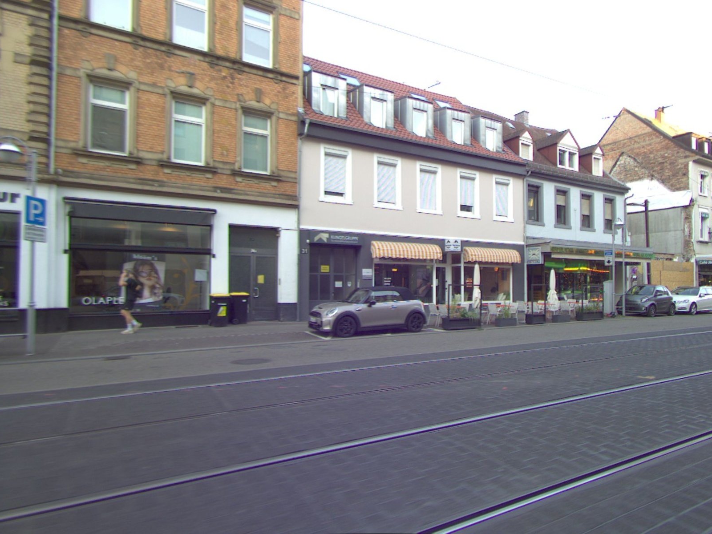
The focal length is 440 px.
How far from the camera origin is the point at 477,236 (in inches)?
826

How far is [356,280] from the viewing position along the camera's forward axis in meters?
18.1

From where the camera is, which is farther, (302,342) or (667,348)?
(302,342)

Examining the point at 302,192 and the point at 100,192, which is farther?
the point at 302,192

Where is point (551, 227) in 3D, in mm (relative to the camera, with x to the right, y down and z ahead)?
(10827, -2092, 23585)

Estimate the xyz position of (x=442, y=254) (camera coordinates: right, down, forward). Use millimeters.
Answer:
(4357, -614, 21619)

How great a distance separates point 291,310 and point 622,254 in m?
19.2

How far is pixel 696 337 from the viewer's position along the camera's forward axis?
397 inches

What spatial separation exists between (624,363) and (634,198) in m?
33.2

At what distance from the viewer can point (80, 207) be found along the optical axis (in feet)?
44.2

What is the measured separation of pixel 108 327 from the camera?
13.4 metres

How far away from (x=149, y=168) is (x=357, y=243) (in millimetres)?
7856

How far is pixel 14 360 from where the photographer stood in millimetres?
9018

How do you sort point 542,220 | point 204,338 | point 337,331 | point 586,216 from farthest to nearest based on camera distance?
1. point 586,216
2. point 542,220
3. point 337,331
4. point 204,338

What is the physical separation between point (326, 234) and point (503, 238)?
9736 millimetres

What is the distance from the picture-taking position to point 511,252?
2142 centimetres

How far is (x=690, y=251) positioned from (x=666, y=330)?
82.5ft

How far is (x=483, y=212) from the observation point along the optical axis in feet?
69.8

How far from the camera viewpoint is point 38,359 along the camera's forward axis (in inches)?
364

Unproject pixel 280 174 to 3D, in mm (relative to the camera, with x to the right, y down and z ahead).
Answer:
(-2792, -3307, 16503)

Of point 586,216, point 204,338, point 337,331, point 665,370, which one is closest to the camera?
point 665,370

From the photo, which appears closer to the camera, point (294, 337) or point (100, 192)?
point (294, 337)

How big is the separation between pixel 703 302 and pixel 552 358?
21.6m
